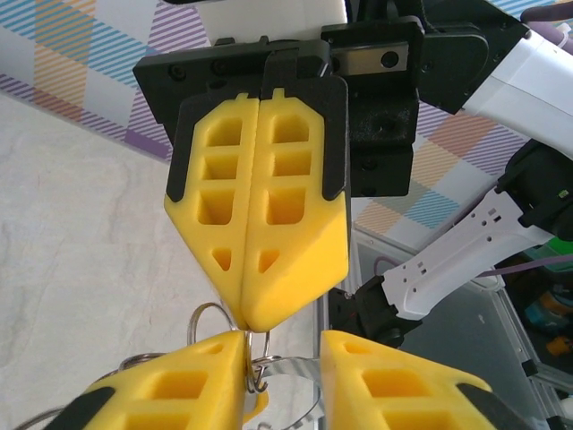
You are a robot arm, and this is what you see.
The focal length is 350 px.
Given the spot at (77, 227) and the spot at (206, 137), the farther one from the lens is the spot at (77, 227).
Between the spot at (47, 192) and the spot at (235, 121), the more distant from the lens is the spot at (47, 192).
In this image, the depth of the spot at (251, 227) is roughly 9 cm.
In this image, the depth of the spot at (108, 151) is roughly 61 cm.
The direct distance between the spot at (235, 121) and the spot at (47, 192) works out to 52 cm.
The spot at (251, 227) lies at a distance from the spot at (206, 137) of about 3 cm.
